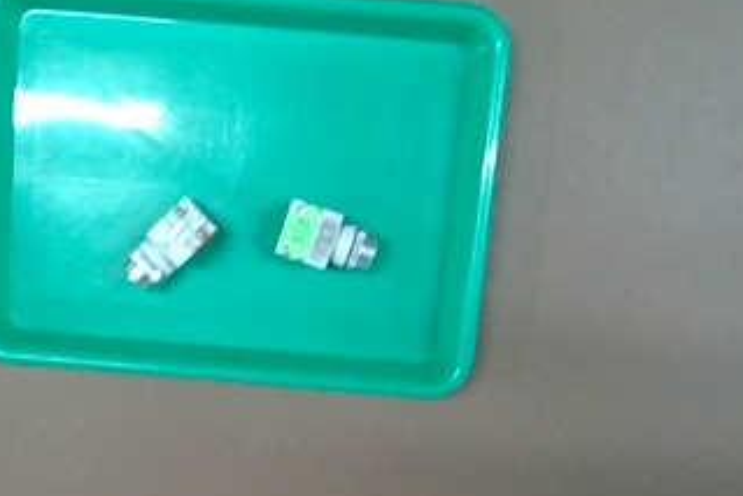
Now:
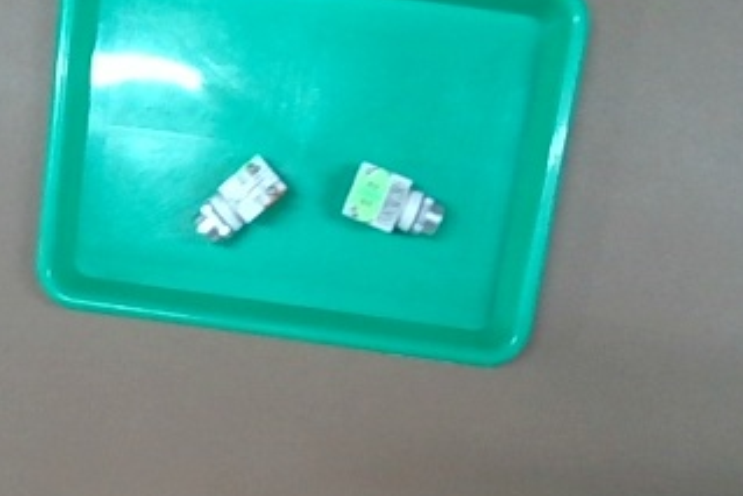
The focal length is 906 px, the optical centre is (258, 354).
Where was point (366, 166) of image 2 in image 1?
[297, 203]
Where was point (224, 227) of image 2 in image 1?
[155, 272]
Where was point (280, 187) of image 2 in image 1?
[210, 229]
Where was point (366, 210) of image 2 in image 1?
[299, 248]
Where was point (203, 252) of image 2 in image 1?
[137, 299]
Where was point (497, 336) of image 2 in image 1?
[440, 368]
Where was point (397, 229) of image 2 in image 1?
[331, 265]
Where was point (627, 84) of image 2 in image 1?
[555, 107]
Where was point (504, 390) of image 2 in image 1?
[452, 421]
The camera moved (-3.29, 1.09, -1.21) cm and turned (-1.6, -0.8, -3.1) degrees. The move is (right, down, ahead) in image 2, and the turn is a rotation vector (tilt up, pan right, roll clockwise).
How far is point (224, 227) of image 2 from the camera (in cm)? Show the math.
Same point in image 1: (155, 272)
Lens distortion: small
Without the rotation = (155, 272) rotated by (1.6, 0.8, 3.1) degrees = (173, 241)
Shift in x = 173 - 224 = -51 px
Pixels from centre = 173 - 258 = -85 px
Depth = (focal length · move right - pixels from centre · move ahead) / shift = (906 · (-3.29) - (-85) · (-1.21)) / (-51) = (-2980.74 - 102.85) / (-51) = -3083.59 / (-51) = 60.5 cm
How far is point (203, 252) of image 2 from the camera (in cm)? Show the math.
Same point in image 1: (137, 299)
Lens distortion: small
Without the rotation = (137, 299) rotated by (1.6, 0.8, 3.1) degrees = (153, 268)
Shift in x = 153 - 203 = -50 px
Pixels from centre = 153 - 258 = -105 px
Depth = (focal length · move right - pixels from centre · move ahead) / shift = (906 · (-3.29) - (-105) · (-1.21)) / (-50) = (-2980.74 - 127.05) / (-50) = -3107.79 / (-50) = 62.2 cm
